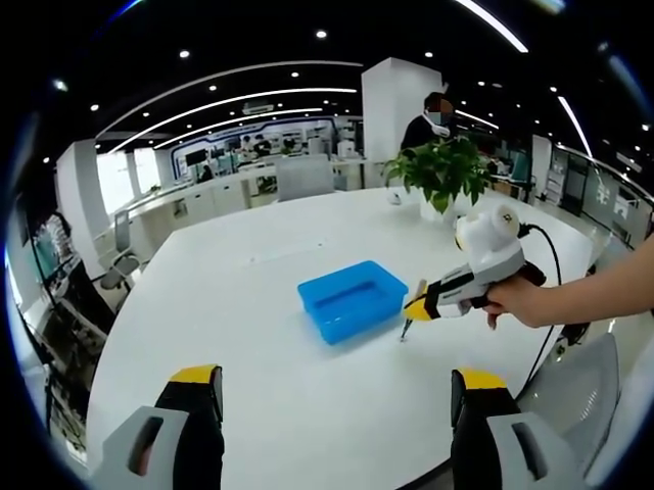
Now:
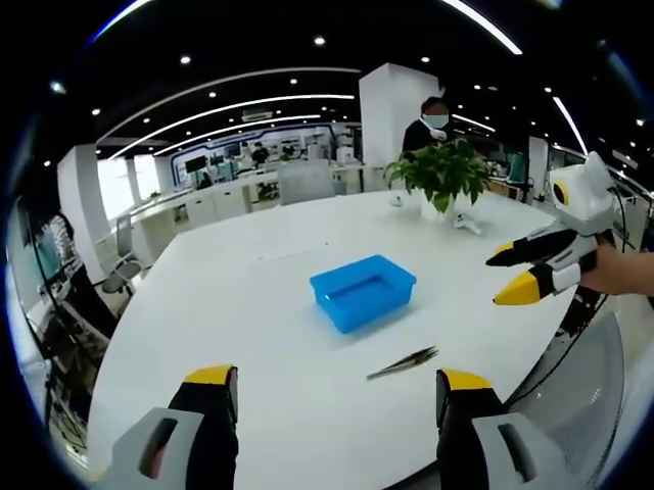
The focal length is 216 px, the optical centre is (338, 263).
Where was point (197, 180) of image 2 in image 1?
[198, 173]
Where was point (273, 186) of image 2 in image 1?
[273, 179]
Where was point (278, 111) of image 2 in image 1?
[279, 104]
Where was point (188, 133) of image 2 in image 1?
[189, 126]
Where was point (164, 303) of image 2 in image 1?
[156, 305]
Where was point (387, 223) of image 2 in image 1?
[384, 222]
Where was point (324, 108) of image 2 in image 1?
[326, 102]
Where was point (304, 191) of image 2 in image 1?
[302, 186]
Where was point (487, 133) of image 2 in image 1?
[491, 130]
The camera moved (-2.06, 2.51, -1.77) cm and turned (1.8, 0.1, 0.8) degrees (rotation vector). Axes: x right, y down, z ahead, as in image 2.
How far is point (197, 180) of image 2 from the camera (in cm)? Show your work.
Same point in image 1: (198, 173)
Lens distortion: too large to triangulate
Depth by eye ≈ 390.9 cm
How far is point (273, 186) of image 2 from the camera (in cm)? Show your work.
Same point in image 1: (273, 179)
Lens distortion: too large to triangulate
Depth by eye ≈ 419.8 cm
